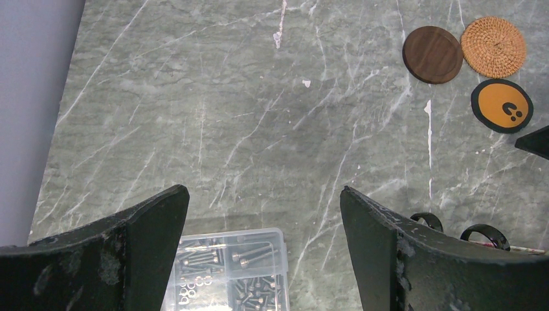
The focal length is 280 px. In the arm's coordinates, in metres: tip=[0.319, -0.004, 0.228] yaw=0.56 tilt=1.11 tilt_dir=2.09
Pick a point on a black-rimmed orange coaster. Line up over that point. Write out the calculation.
Black-rimmed orange coaster: pixel (502, 106)
Spot straight below the gripper: (256, 206)
Offset right in the picture ≈ 0.353 m
Offset up in the picture ≈ 0.147 m
Picture right, in the arm's axes = (cos(yaw), sin(yaw)) = (cos(0.56), sin(0.56)) = (0.847, 0.531)
Picture up, in the arm's axes = (-sin(yaw), cos(yaw)) = (-0.531, 0.847)
Move = offset right × picture right + offset up × picture up = 0.353 × (0.847, 0.531) + 0.147 × (-0.531, 0.847) = (0.221, 0.312) m
New position = tip + move = (0.319, -0.004) + (0.221, 0.312) = (0.540, 0.308) m
Distance to move = √(0.221² + 0.312²) = 0.382 m
Lined up to begin with (within 0.02 m)? 0.382 ≥ 0.02, so no
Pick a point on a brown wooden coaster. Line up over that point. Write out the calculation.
Brown wooden coaster: pixel (431, 50)
Spot straight below the gripper: (256, 206)
Offset right in the picture ≈ 0.252 m
Offset up in the picture ≈ 0.228 m
Picture right, in the arm's axes = (cos(yaw), sin(yaw)) = (cos(0.56), sin(0.56)) = (0.847, 0.531)
Picture up, in the arm's axes = (-sin(yaw), cos(yaw)) = (-0.531, 0.847)
Move = offset right × picture right + offset up × picture up = 0.252 × (0.847, 0.531) + 0.228 × (-0.531, 0.847) = (0.092, 0.327) m
New position = tip + move = (0.319, -0.004) + (0.092, 0.327) = (0.411, 0.323) m
Distance to move = √(0.092² + 0.327²) = 0.340 m
Lined up to begin with (within 0.02 m)? 0.340 ≥ 0.02, so no
